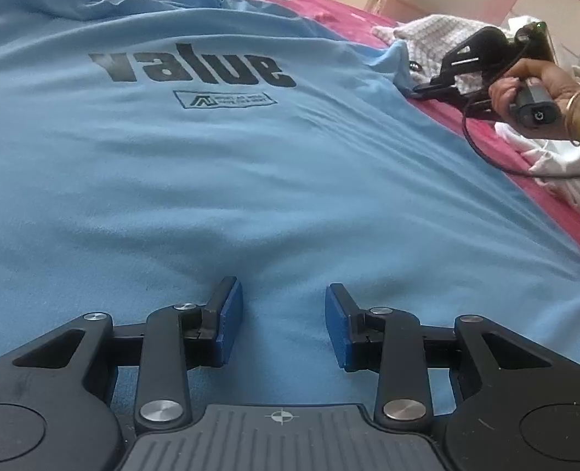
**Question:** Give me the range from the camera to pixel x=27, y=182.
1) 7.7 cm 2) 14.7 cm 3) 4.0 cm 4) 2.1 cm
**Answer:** 2

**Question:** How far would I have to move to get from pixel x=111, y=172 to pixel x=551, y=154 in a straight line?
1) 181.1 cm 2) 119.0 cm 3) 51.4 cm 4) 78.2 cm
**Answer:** 3

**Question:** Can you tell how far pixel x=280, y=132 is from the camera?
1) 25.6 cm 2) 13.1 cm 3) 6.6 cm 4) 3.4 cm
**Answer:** 1

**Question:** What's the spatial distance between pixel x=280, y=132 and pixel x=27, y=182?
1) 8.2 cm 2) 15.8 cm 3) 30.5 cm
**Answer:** 2

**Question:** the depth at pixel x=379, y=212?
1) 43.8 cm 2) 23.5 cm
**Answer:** 2

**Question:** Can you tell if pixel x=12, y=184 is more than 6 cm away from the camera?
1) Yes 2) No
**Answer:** 1

